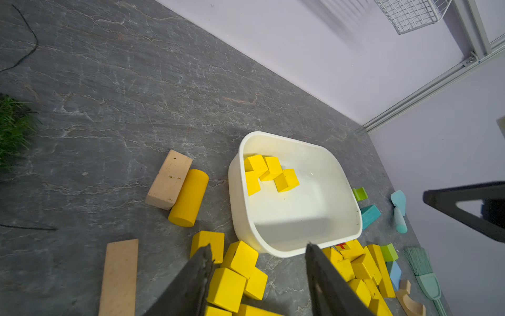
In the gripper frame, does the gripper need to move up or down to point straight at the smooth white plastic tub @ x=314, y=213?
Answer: Down
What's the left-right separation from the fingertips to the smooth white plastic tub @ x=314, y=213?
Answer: Right by 12.0 cm
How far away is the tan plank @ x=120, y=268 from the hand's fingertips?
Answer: 14.5 cm
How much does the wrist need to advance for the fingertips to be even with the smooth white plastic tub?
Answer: 20.5 cm
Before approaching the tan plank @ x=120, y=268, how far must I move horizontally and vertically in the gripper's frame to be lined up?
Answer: Left by 12.2 cm and down by 6.9 cm
